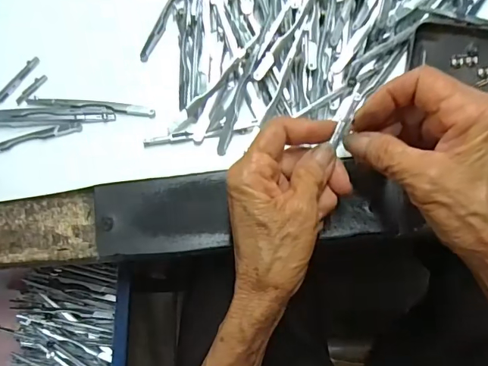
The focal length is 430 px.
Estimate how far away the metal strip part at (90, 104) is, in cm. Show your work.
Edge pixels: (29, 98), (155, 113)
Real span ~ 9.8 cm
Span in pixels = sqrt((155 - 29)**2 + (113 - 98)**2) = 127 px
Depth = focal length * real span / span in pixels = 430 * 9.8 / 127 = 33.2 cm
